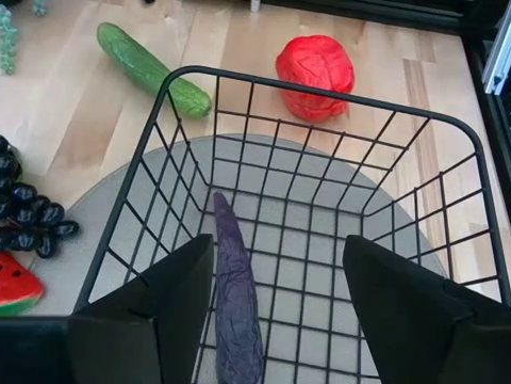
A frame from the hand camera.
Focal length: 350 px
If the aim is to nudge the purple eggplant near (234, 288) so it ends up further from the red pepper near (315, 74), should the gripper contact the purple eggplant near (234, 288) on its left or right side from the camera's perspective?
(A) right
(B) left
A
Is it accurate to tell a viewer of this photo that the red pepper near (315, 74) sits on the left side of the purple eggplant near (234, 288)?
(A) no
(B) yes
A
